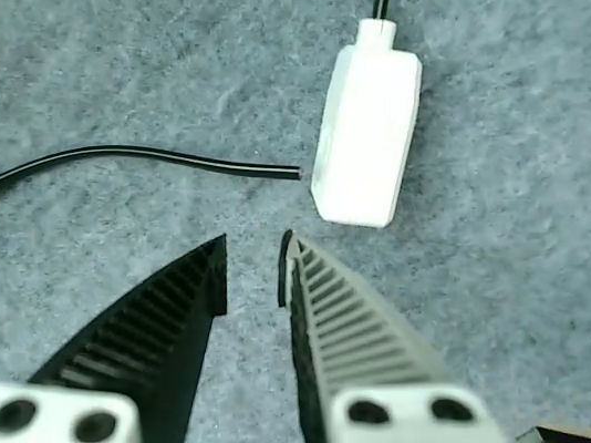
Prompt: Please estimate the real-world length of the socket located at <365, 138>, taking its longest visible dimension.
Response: Approximately 0.055 m

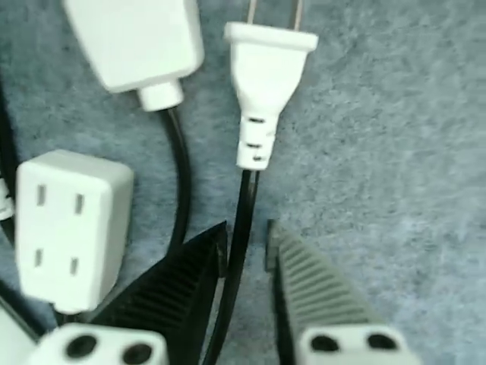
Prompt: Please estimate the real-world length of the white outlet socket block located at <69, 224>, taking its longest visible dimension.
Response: Approximately 0.053 m

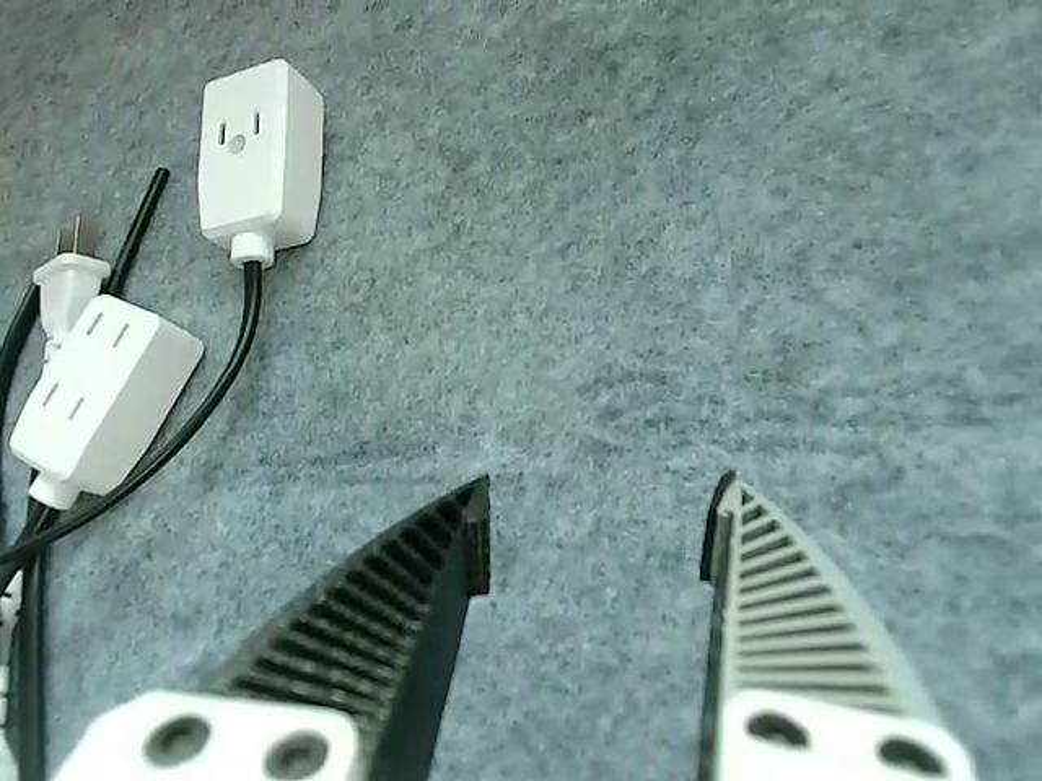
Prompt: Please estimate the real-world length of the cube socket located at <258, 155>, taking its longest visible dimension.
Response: Approximately 0.057 m

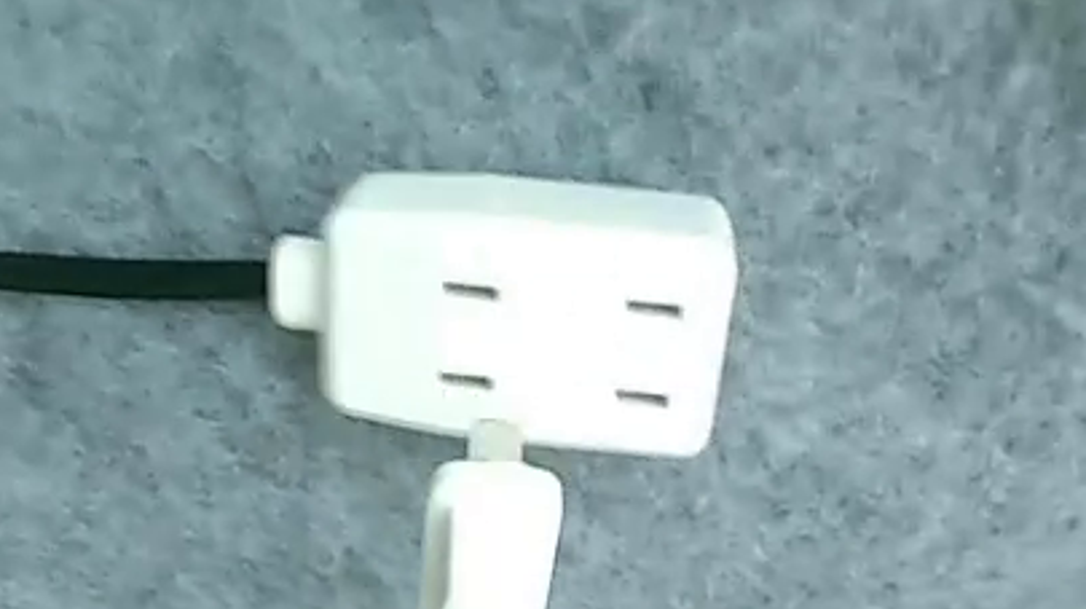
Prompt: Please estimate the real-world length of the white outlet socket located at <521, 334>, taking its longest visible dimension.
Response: Approximately 0.062 m

